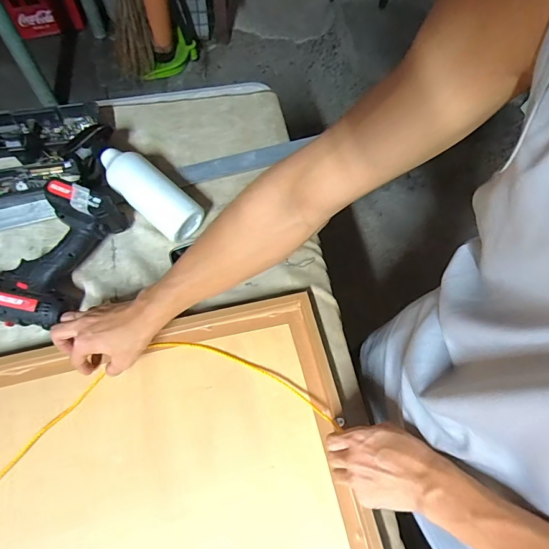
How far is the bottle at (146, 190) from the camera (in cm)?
60.1
